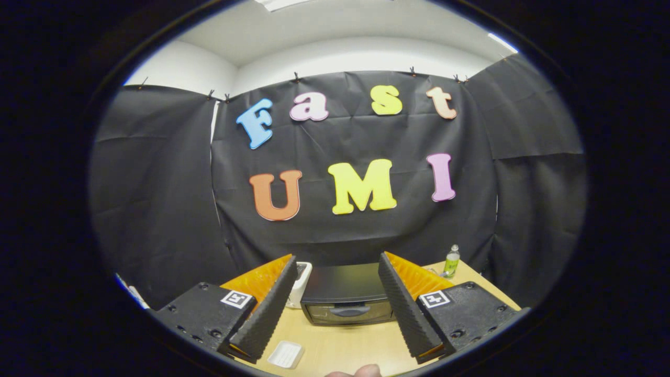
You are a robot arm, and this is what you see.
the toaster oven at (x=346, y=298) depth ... 389 mm
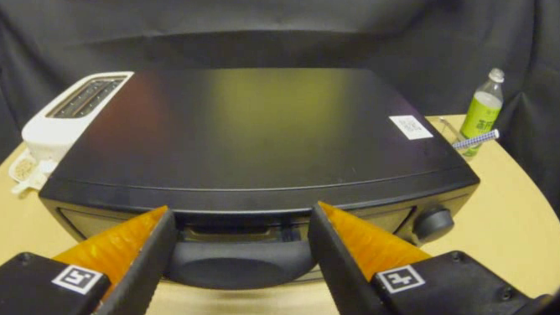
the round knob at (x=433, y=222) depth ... 184 mm
